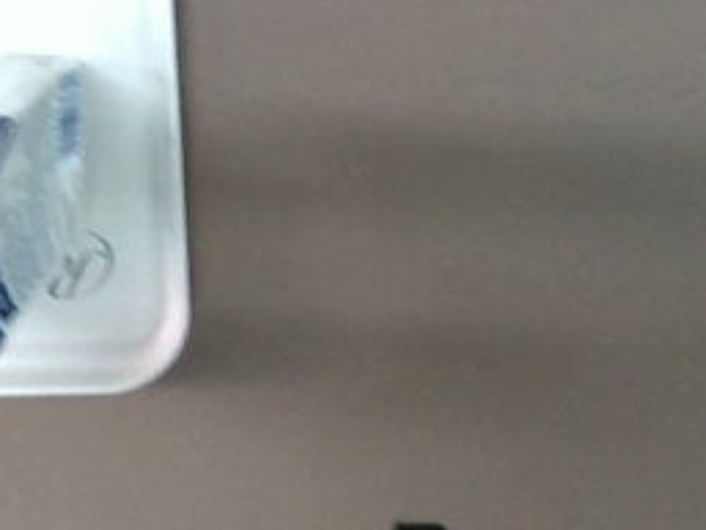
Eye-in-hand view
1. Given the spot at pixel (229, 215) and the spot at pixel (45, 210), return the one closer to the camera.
The spot at pixel (45, 210)
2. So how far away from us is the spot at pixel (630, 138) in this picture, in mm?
413 millimeters
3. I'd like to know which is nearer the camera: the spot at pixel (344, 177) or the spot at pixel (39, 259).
The spot at pixel (39, 259)
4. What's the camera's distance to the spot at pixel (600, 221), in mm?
423 millimeters
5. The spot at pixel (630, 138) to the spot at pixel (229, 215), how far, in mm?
151 millimeters
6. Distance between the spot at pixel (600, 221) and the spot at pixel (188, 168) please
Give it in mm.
156 millimeters
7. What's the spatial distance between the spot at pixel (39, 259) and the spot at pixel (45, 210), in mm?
16 millimeters
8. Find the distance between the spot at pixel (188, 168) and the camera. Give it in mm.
400 millimeters
